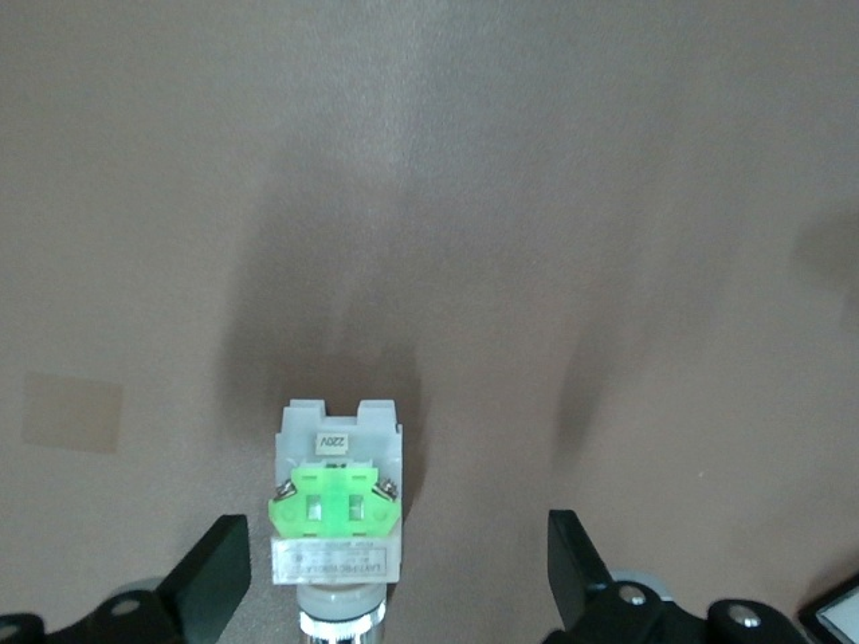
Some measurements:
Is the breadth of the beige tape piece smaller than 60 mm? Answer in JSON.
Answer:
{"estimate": true}
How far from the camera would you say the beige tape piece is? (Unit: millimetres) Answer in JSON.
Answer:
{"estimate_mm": 164}
